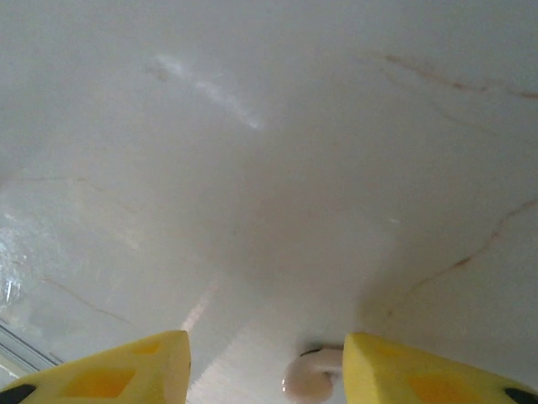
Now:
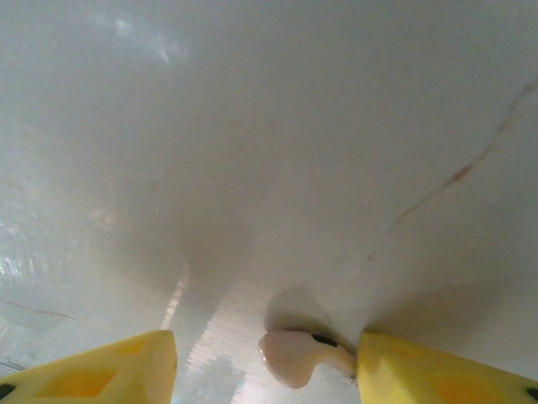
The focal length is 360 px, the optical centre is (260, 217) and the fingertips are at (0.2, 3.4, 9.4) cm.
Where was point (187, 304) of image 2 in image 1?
[215, 315]
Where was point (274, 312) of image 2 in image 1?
[297, 342]
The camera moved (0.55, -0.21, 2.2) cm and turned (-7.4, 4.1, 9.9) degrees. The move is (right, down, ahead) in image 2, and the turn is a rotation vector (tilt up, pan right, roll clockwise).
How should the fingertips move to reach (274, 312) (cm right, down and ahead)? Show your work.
Match in image 1: (297, 342)
Lens distortion: small
Without the rotation = (297, 342) rotated by (7.4, -4.1, -9.9) degrees = (287, 286)
Disparity in y = 286 - 312 = -26 px
Pixels from centre = 286 - 217 = 69 px
Depth = (focal length * move down - pixels from centre * move ahead) / disparity = (360 * (-0.21) - 69 * 2.2) / (-26) = (-75.6 - 151.8) / (-26) = -227.4 / (-26) = 8.7 cm
Right of the camera = (x - centre x) * depth / focal length = (274 - 260) * 8.7 / 360 = 0.3 cm
Down from the camera = (y - centre y) * depth / focal length = (312 - 217) * 8.7 / 360 = 2.3 cm
From the fingertips = (right, down, depth) - fingertips = (0.3, 2.3, 8.7) - (0.2, 3.4, 9.4) = (0.1, -1.1, -0.7) cm
Would closing now pinch that exact spot? maybe
